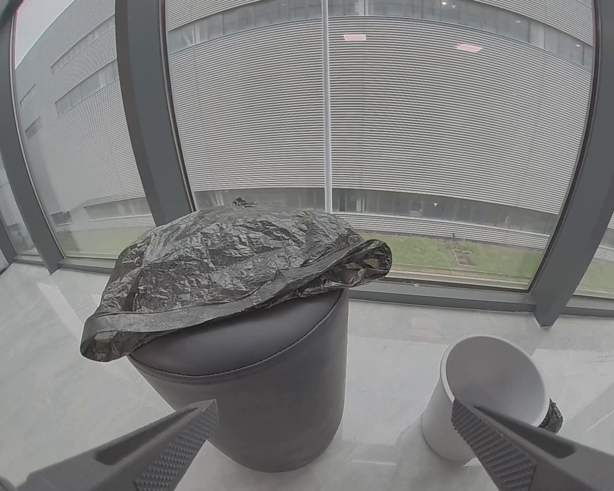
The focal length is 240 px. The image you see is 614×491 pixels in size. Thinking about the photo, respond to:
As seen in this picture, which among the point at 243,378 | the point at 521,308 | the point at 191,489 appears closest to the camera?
the point at 243,378

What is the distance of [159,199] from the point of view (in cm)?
80.0

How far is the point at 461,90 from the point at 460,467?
98.2cm

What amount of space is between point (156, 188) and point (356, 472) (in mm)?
1006

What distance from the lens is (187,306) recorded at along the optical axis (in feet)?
0.751

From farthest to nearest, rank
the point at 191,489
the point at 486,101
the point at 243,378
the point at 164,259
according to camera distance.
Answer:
the point at 486,101 → the point at 191,489 → the point at 164,259 → the point at 243,378

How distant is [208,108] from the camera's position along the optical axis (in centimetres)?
77.4

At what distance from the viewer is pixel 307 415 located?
284 millimetres

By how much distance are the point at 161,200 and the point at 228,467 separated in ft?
2.734

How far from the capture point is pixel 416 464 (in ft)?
1.241

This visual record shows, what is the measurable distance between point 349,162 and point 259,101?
0.344m

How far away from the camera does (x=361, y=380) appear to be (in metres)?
0.599

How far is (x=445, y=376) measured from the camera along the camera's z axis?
0.350m

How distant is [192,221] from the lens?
1.094 ft

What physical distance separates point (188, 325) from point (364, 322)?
68.5cm

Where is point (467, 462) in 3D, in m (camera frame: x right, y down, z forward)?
(0.360, 0.483, 0.348)

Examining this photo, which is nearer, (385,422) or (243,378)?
(243,378)

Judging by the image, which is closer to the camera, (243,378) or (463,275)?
(243,378)

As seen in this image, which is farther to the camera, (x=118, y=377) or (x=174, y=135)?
(x=174, y=135)

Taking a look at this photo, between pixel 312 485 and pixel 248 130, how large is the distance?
995mm

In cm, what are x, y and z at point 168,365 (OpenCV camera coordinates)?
(-13.0, 10.5, 19.4)

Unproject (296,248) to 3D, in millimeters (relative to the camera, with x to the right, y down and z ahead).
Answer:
(-12, 3, 285)

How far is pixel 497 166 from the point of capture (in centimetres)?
62.6
